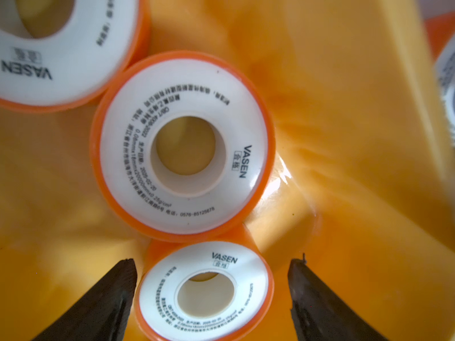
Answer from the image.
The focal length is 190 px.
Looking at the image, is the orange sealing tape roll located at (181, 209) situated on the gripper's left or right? left
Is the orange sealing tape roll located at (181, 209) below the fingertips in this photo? no
